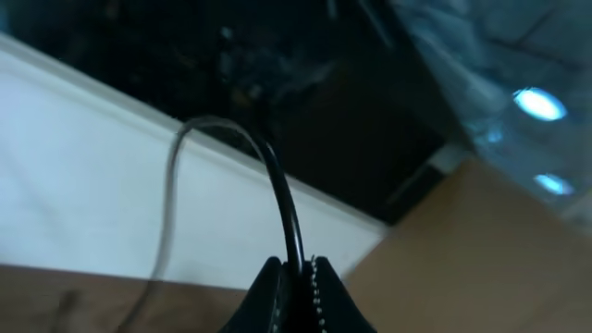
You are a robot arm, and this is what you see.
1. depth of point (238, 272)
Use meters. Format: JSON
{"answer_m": 0.851}
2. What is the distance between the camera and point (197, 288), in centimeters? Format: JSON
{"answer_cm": 79.7}
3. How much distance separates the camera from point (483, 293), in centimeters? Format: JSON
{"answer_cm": 83.0}
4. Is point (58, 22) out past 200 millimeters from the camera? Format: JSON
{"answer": true}
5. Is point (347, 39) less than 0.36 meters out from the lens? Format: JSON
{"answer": false}
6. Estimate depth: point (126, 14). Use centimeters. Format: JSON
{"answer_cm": 50.4}
